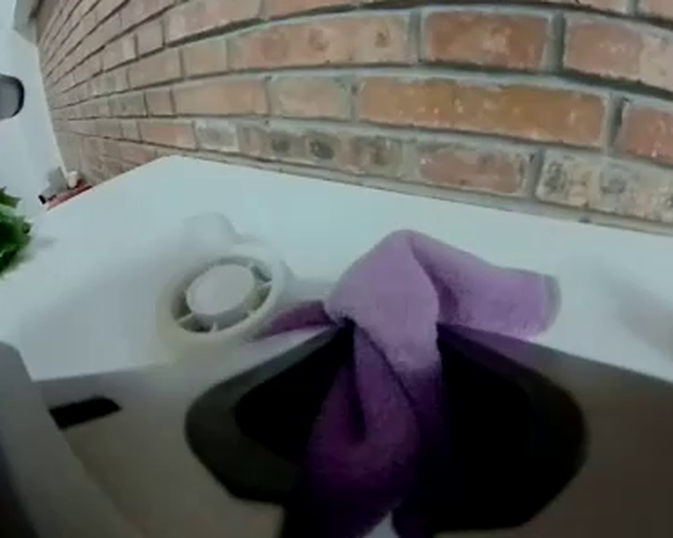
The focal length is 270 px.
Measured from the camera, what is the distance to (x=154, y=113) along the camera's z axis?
44.3 cm

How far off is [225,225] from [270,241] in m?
0.060

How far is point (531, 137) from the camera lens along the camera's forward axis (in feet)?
0.579

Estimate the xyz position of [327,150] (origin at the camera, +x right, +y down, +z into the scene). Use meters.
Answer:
(-0.014, -0.132, 0.294)

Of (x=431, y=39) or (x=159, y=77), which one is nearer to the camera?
(x=431, y=39)

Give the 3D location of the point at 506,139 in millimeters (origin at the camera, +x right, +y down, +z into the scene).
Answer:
(146, -106, 190)

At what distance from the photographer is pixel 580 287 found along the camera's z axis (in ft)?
0.484

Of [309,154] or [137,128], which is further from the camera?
[137,128]

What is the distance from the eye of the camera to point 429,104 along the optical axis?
0.205 metres

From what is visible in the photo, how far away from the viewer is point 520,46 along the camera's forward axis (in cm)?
13.5

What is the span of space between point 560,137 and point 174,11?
53.7 cm

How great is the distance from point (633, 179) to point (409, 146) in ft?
0.713

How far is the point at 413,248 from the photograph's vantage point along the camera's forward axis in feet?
0.378

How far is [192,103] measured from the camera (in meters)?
0.367

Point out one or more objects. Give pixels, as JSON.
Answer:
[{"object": "purple cloth", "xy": [427, 301]}]

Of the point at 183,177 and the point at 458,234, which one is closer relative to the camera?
the point at 458,234

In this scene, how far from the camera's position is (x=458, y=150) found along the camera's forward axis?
0.717ft

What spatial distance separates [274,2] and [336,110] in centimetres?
14.4
